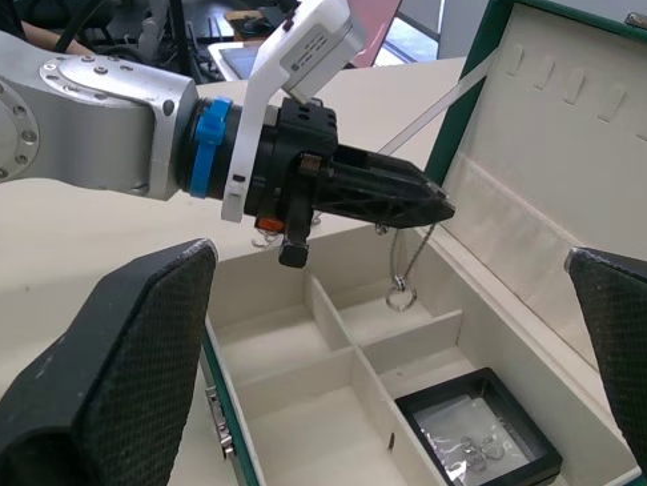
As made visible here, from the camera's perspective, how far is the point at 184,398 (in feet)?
0.282

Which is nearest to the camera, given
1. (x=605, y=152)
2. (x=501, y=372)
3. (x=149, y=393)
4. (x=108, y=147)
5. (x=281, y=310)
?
(x=149, y=393)

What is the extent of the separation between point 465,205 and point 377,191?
0.413ft

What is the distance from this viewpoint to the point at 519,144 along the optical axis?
0.310 meters

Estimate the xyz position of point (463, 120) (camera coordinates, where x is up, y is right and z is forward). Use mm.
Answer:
(83, 96, 346)

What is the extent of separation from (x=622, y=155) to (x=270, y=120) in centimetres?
17.6

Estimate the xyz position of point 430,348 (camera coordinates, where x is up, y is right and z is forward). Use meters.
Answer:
(-0.068, 0.070, 0.338)

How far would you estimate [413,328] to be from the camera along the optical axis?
0.323 m

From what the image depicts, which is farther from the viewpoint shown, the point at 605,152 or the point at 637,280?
the point at 605,152

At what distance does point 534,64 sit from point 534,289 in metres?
0.133

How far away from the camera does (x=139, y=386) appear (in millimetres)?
69

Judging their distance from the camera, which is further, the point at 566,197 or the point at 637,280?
the point at 566,197

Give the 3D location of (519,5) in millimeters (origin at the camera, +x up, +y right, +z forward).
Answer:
(143, 118, 300)

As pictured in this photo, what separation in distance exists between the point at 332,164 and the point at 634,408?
7.17 inches

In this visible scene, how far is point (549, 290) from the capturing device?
0.297m

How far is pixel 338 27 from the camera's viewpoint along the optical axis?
0.200m

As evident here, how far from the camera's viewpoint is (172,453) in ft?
0.264

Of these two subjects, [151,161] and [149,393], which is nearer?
[149,393]

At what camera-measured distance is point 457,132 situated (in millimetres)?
351

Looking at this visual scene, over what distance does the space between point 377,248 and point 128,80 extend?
209 mm

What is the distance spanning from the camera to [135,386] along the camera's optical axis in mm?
68

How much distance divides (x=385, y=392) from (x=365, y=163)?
12.4 centimetres

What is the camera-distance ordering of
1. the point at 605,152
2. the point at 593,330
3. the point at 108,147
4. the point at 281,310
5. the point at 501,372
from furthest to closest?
the point at 281,310
the point at 501,372
the point at 605,152
the point at 108,147
the point at 593,330
